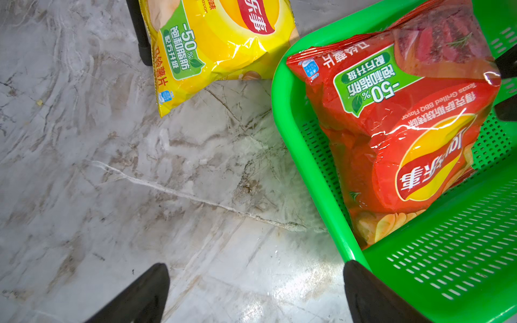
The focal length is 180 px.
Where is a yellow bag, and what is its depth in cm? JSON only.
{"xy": [216, 39], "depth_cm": 18.6}
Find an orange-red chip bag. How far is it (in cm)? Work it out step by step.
Position in the image: (402, 86)
Edges: (378, 32), (442, 192)
Span in pixels = √((442 - 378)² + (192 - 32)²) = 172 px
Physical span ≈ 15.8 cm
Depth = focal length · physical span / span in pixels = 180 · 15.8 / 172 = 16.5 cm
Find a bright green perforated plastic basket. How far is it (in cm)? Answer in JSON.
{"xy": [446, 260], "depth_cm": 18.2}
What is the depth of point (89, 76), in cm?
25.7
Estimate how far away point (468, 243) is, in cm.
18.8
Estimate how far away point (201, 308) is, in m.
0.215
